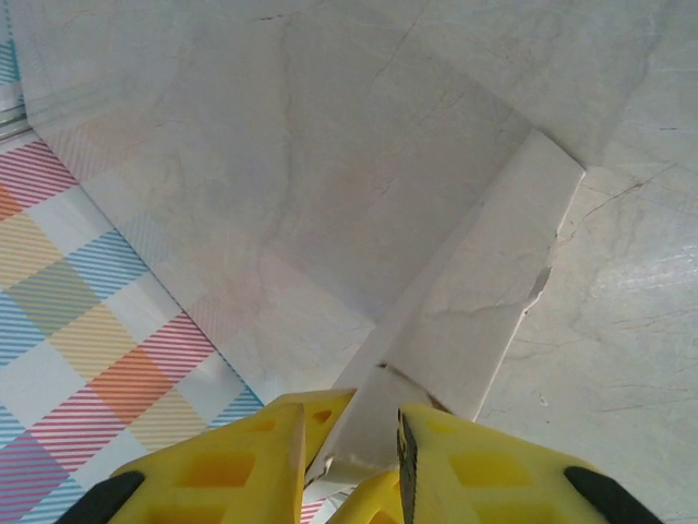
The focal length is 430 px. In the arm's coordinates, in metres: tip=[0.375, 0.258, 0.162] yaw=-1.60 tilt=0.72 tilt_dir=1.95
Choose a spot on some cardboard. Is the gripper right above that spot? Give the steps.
Cardboard: pixel (437, 346)
Spot straight below the gripper: (540, 197)
Gap right in the picture ≈ 0.000 m
Gap up in the picture ≈ -0.012 m
Picture right, in the arm's axes = (cos(yaw), sin(yaw)) = (cos(-1.60), sin(-1.60)) = (-0.029, -1.000)
Picture up, in the arm's axes = (-sin(yaw), cos(yaw)) = (1.000, -0.029)
Move = gap right · picture right + gap up · picture up = 0.000 · (-0.029, -1.000) + (-0.012) · (1.000, -0.029) = (-0.012, 0.000) m
Target = tip + move = (0.375, 0.258) + (-0.012, 0.000) = (0.363, 0.258) m
Length of the move = √((-0.012)² + 0.000²) = 0.012 m
Lined up (within 0.02 m)? 0.012 < 0.02, so yes
